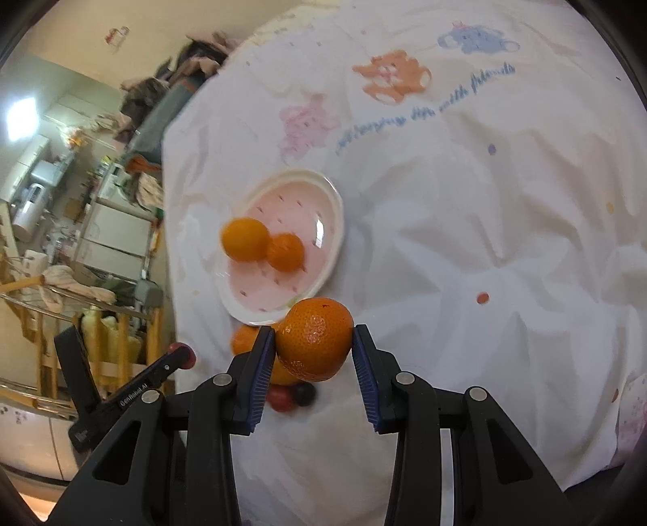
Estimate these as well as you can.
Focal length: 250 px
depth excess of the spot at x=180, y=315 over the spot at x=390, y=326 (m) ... 0.175
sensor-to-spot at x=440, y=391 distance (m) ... 0.075
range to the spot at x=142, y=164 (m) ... 0.458
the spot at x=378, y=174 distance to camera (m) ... 0.235
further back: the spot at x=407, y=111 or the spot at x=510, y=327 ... spot at x=407, y=111
